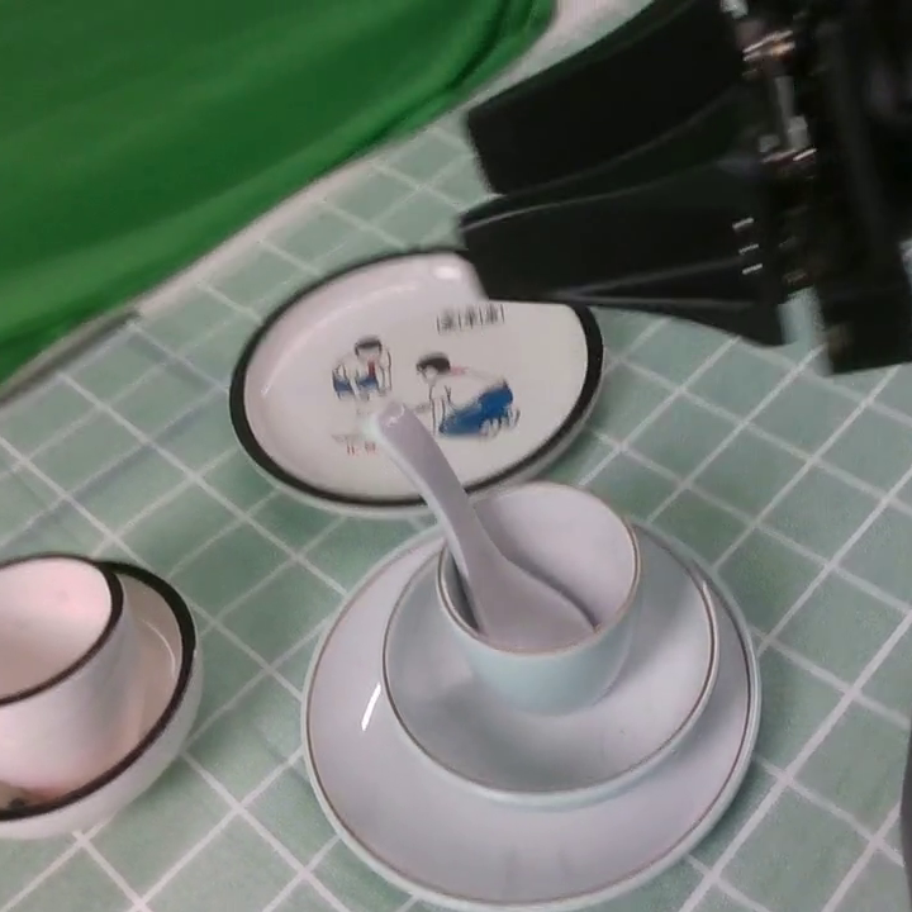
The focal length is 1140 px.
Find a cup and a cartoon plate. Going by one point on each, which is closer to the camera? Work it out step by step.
Cup: at (23, 641), depth ≈ 43.9 cm
Cartoon plate: at (389, 331), depth ≈ 61.9 cm
Comparison: 43.9 < 61.9
Closer: cup
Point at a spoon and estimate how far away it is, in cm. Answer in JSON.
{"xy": [530, 618], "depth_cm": 41.9}
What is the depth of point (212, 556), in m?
0.535
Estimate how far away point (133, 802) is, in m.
0.454
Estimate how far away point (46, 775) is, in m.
0.413
